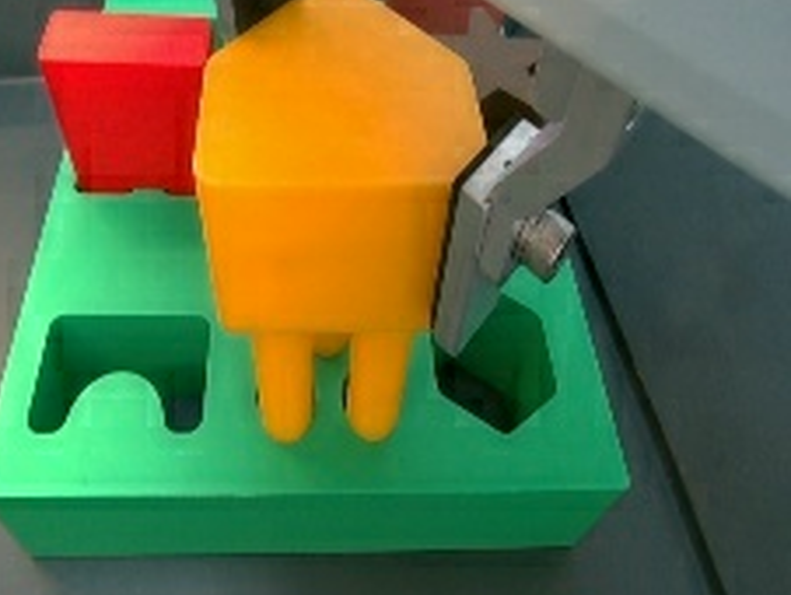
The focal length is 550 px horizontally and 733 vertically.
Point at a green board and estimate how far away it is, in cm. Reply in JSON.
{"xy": [127, 418], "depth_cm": 19.5}
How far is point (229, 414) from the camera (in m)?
0.199
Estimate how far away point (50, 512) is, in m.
0.189
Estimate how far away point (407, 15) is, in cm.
28.4
